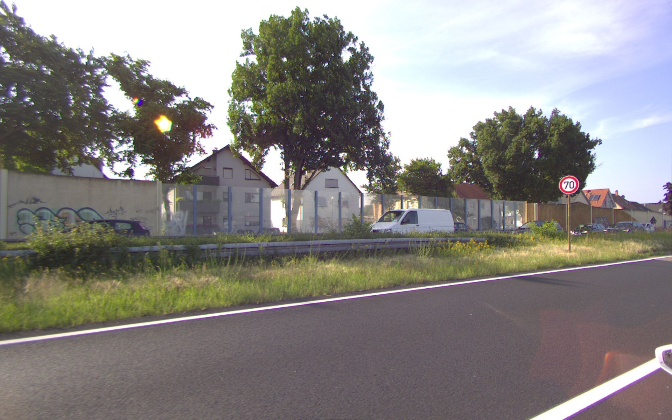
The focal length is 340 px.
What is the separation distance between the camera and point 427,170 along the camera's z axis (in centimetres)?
3349

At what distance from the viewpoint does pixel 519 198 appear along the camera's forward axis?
41.5 meters

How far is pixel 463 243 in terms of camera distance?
11518 mm

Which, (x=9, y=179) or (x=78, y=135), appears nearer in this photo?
(x=9, y=179)

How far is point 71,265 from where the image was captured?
6510mm

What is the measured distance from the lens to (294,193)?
77.3 feet

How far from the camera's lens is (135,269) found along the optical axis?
6.91 metres

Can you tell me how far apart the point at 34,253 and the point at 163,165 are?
17.7 metres

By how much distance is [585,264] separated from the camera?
1050 cm

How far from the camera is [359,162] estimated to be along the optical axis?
104 ft

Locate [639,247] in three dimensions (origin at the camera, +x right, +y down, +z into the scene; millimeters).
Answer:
(12196, 1348, 13962)

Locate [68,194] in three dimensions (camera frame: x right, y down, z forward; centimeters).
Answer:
(-1280, -85, 1635)

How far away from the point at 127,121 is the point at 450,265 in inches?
734

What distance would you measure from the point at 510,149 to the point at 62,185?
38298mm

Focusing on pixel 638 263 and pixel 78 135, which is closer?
pixel 638 263

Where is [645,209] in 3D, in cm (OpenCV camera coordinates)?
(4747, -42, 5325)

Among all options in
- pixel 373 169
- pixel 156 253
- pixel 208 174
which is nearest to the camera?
pixel 156 253

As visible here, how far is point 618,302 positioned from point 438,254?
4.63 meters

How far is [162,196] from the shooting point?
74.6ft

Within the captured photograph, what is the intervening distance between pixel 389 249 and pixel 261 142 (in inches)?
759

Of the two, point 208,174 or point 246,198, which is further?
point 246,198

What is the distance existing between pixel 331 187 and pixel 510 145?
24.3m

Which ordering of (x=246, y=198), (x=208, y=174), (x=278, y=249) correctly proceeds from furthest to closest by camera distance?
1. (x=246, y=198)
2. (x=208, y=174)
3. (x=278, y=249)
